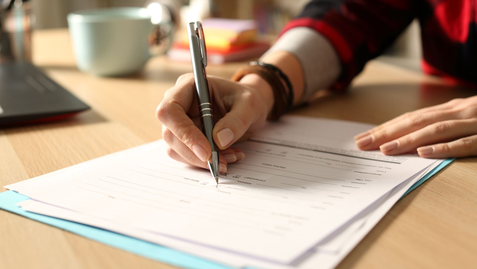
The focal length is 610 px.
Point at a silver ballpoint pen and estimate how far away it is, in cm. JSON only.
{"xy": [202, 90], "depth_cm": 47.9}
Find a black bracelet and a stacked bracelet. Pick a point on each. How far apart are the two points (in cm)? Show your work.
Black bracelet: at (281, 75), depth ≈ 59.3 cm
Stacked bracelet: at (274, 83), depth ≈ 58.4 cm
Offset in the image plane ≈ 1.1 cm
Depth offset = 59.3 - 58.4 = 0.9 cm
Distance = √(offset in the image plane² + depth offset²) = √(1.1² + 0.9²) = 1.4 cm
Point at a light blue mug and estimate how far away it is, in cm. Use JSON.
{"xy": [111, 39], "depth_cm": 71.5}
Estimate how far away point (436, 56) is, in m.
0.720
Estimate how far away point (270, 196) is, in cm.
42.4
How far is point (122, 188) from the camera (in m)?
0.437
